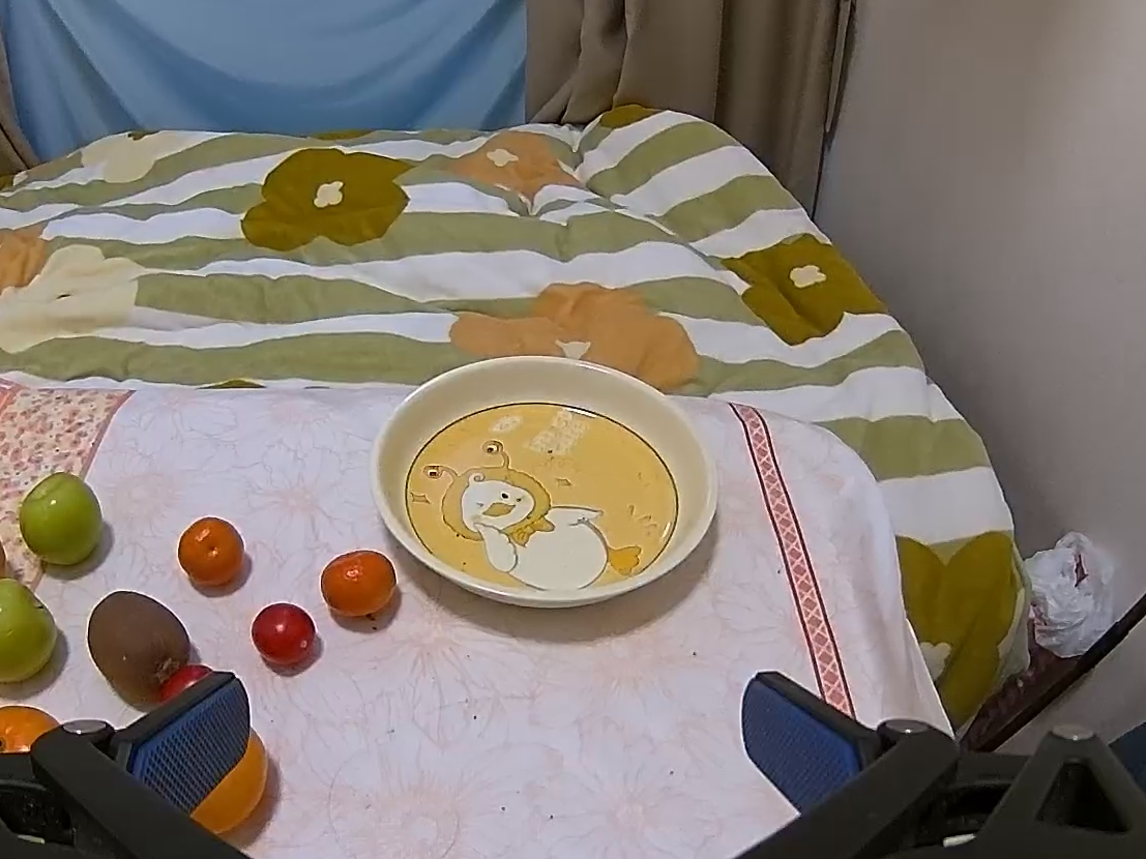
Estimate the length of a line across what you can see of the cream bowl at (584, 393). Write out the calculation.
True size ~ 19.7 cm
Edges: (373, 482), (716, 482)
Size in the image = 716 - 373 = 343 px
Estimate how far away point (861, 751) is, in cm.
9.3
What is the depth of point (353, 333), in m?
0.878
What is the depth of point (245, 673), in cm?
38.0
